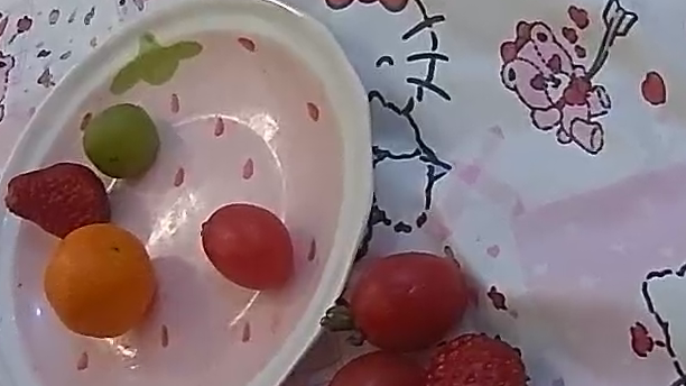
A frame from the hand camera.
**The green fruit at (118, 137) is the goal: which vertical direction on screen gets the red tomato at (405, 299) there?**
up

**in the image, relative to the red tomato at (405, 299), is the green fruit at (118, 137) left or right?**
left

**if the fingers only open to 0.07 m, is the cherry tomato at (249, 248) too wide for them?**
no

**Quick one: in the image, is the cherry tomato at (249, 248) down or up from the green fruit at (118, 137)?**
down

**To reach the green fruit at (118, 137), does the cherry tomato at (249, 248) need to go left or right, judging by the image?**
left

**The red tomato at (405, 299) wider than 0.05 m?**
no

